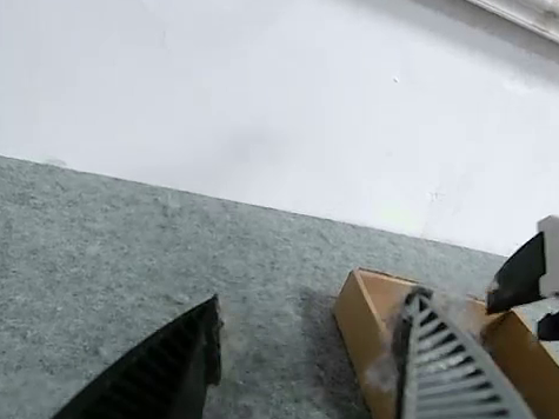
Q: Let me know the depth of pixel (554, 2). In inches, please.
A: 19.0
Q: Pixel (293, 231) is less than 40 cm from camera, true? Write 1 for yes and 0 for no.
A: 0
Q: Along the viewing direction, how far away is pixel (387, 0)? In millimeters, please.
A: 457
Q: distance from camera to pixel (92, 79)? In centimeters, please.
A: 41.0
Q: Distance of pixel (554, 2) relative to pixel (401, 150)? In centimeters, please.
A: 17.5
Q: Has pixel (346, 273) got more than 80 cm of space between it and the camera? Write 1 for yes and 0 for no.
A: 0
